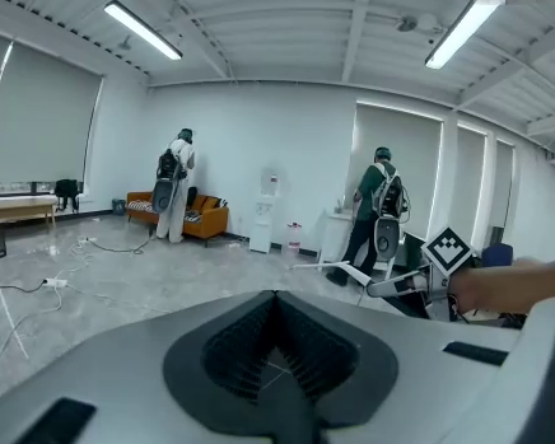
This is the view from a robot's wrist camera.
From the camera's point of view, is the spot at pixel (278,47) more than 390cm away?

No

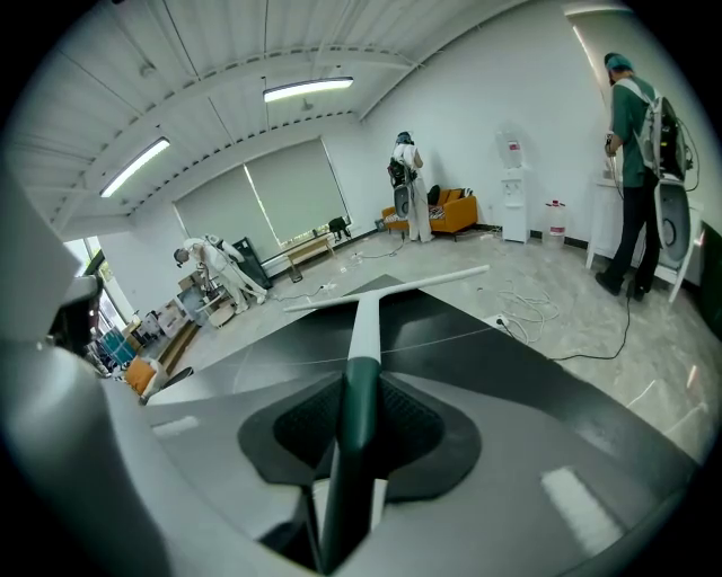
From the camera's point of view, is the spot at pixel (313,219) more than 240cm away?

Yes

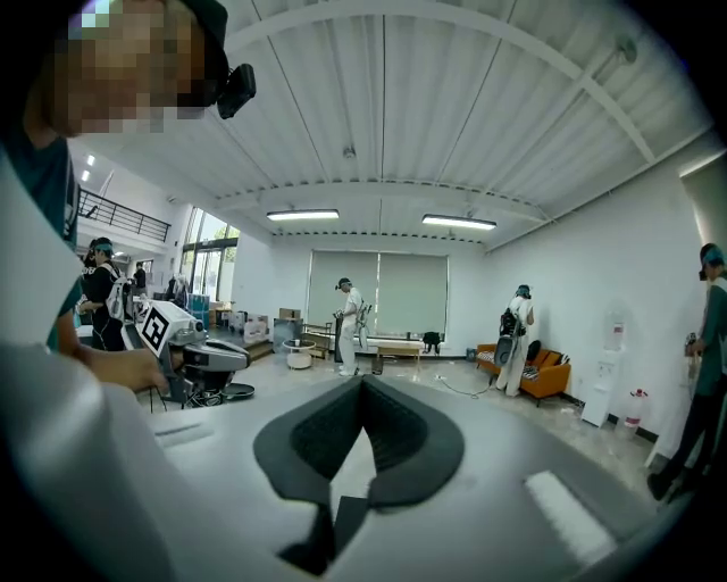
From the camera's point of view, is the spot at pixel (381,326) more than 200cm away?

Yes

